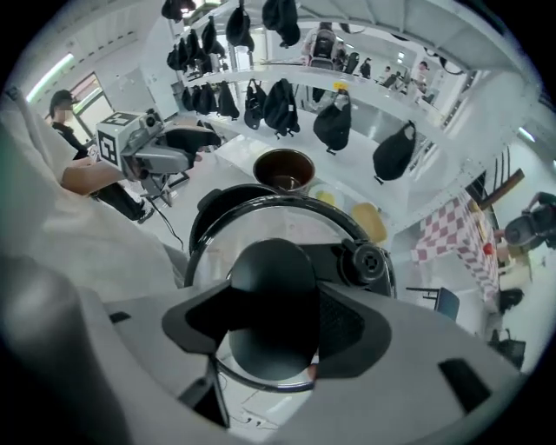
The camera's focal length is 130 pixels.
sensor-to-spot at 307,169 distance:
47.6 cm
front-most of the spot at 180,241, the spot at 335,204:
the spot at 335,204
lens-to-spot at 246,121 distance:
68.9 cm
distance between the spot at 307,169 and the spot at 180,241:
133.0 cm
the spot at 304,209 depth (from camera):
15.0 cm
